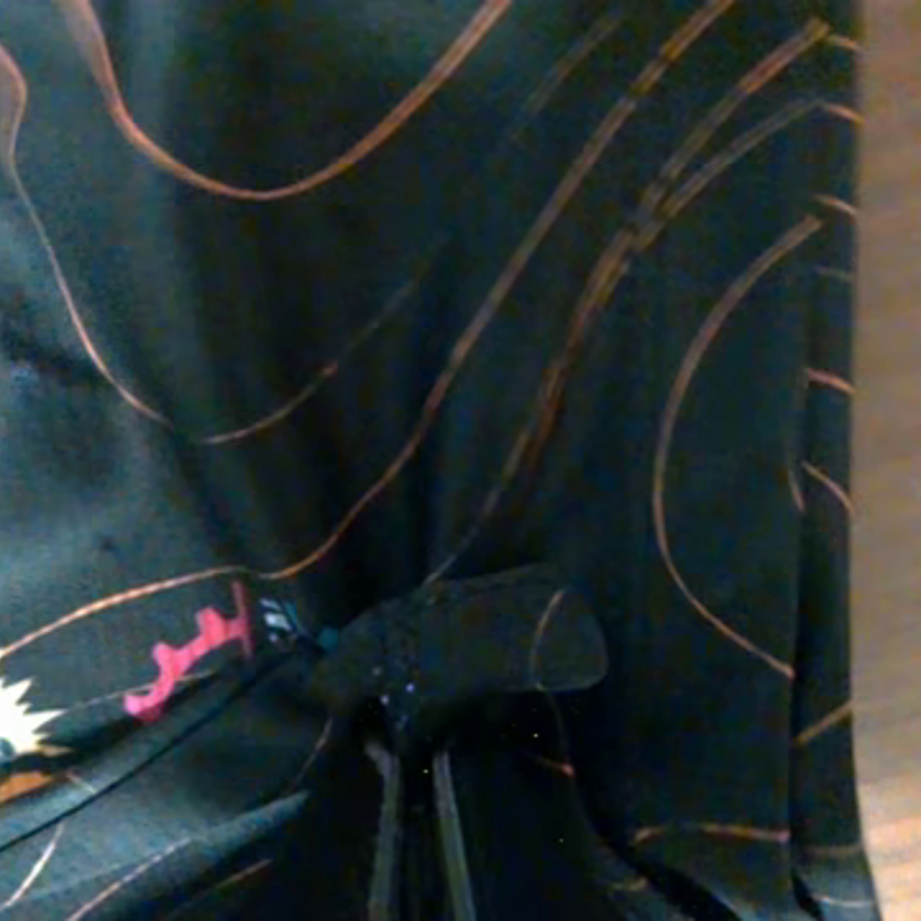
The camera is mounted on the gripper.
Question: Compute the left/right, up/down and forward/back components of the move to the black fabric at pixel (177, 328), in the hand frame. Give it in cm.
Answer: 2.6 cm to the left, 4.5 cm up and 1.9 cm forward in the gripper frame.

